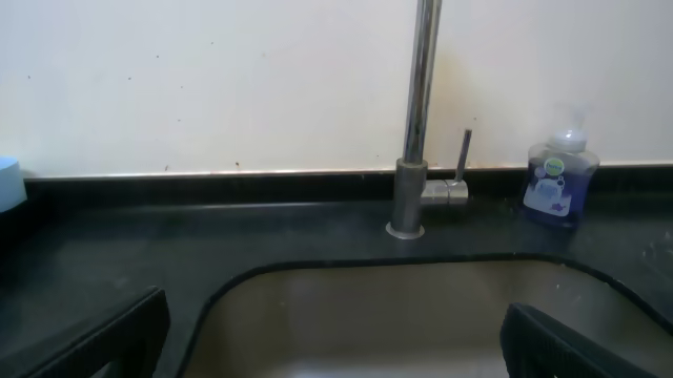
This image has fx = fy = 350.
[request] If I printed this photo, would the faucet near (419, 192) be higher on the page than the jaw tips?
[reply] Yes.
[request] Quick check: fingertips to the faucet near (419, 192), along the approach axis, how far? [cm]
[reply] ~29.9 cm.
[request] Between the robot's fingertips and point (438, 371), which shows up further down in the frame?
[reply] Point (438, 371).
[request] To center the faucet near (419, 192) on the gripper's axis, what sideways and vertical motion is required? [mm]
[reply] Right by 96 mm and down by 122 mm.
